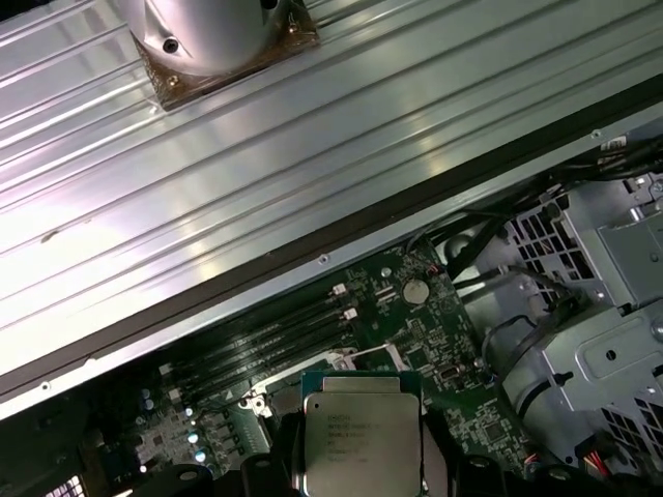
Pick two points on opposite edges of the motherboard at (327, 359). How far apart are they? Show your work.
Real span: about 26.6 cm
Opposite edges: (145, 362), (479, 357)
Span in pixels = sqrt((479 - 145)^2 + (362 - 357)^2) = 334 px
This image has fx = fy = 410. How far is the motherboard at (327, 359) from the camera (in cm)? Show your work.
Distance = focal length * real span / span in pixels = 410 * 26.6 / 334 = 32.7 cm
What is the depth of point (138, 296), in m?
0.372
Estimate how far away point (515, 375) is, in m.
0.331
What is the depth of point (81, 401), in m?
0.280
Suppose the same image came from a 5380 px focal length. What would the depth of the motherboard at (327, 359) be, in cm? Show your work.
Distance = focal length * real span / span in pixels = 5380 * 26.6 / 334 = 428.5 cm
